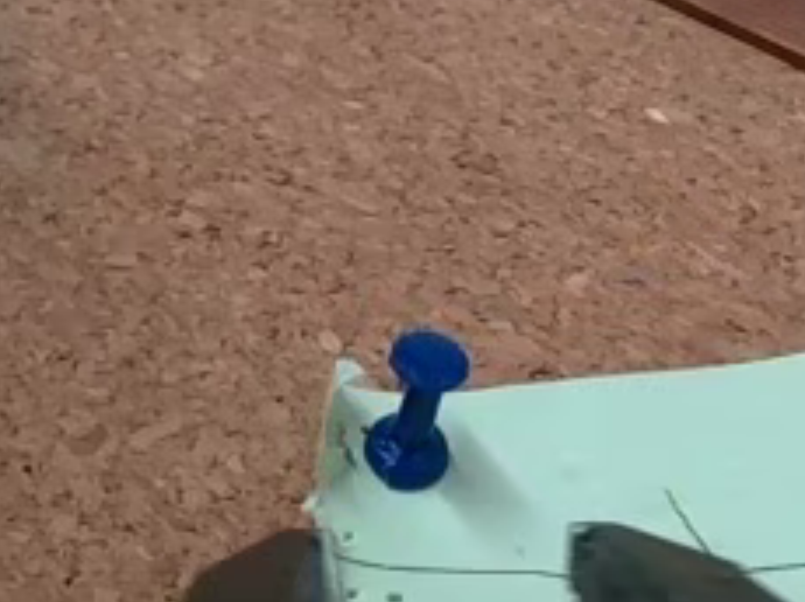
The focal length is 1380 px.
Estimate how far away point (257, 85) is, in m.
0.164
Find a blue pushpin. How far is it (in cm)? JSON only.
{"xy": [407, 446], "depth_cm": 11.8}
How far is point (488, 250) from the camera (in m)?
0.143
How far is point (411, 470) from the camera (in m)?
0.118
